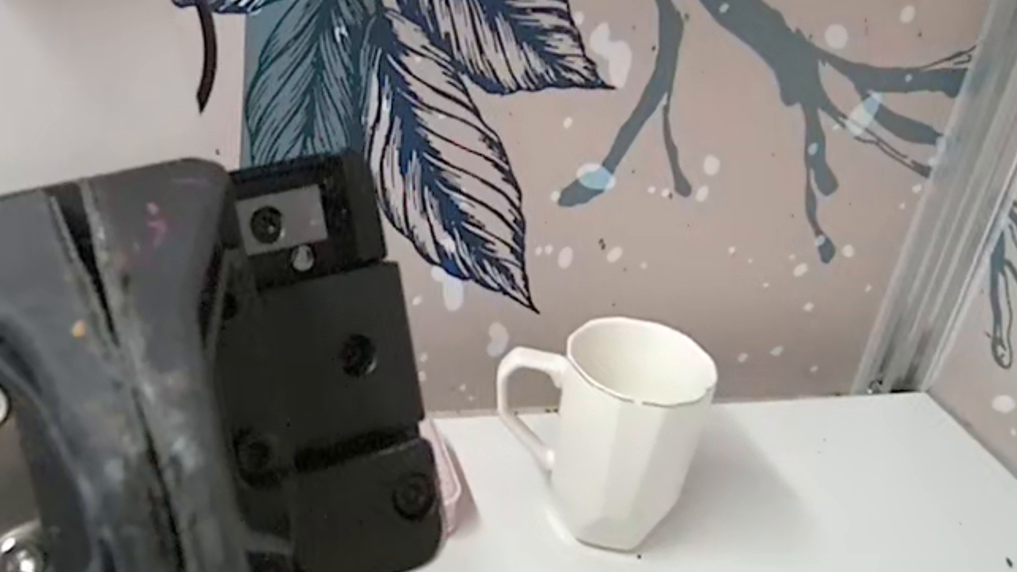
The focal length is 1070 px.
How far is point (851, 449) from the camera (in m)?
0.75
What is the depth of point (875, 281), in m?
0.85
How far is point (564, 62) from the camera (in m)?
0.71
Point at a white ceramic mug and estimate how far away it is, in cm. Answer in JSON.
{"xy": [631, 371], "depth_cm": 63.2}
